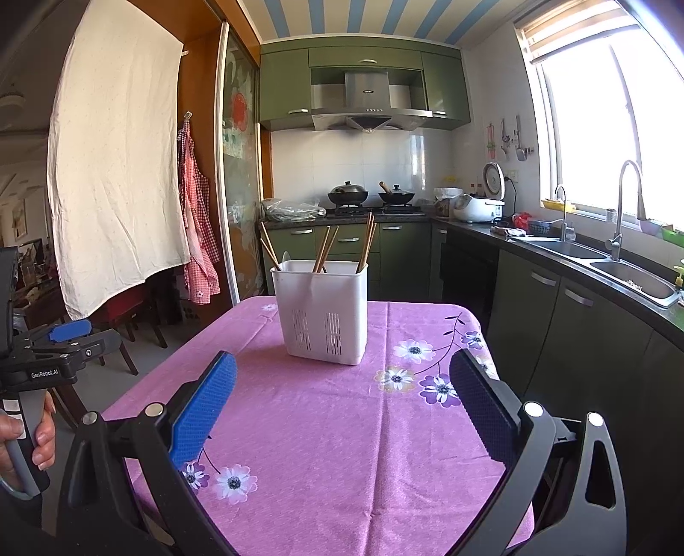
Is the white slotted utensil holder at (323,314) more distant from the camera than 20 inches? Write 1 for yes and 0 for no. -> 0
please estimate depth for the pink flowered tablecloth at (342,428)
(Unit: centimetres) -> 29.2
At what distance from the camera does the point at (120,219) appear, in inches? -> 31.8
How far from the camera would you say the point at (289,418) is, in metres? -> 0.311
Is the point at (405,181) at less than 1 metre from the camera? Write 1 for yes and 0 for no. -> 0
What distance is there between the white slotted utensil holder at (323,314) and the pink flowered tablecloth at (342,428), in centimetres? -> 17.0
